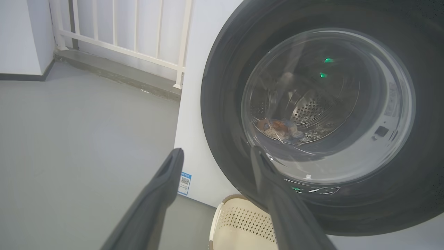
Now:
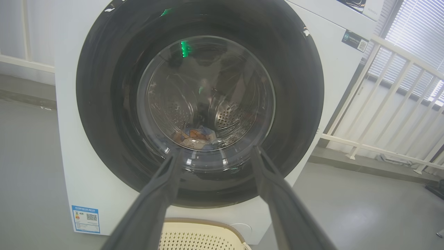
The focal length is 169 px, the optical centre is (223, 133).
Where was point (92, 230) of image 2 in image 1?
[182, 191]
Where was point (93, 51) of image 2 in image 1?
[222, 49]
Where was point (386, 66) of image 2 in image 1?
out of view
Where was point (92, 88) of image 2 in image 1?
[215, 79]
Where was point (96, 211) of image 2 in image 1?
[190, 176]
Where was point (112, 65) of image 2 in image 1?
[233, 60]
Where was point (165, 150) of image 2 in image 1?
[255, 137]
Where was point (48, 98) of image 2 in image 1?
[147, 83]
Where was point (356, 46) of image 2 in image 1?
out of view
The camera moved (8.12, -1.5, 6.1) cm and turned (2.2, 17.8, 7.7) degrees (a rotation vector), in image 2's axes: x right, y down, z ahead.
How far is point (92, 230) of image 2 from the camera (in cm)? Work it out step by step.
Match in image 1: (182, 191)
Lens distortion: too large to triangulate
Depth ≈ 46.0 cm
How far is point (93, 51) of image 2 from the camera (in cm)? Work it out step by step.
Match in image 1: (222, 49)
Lens distortion: too large to triangulate
Depth ≈ 25.8 cm
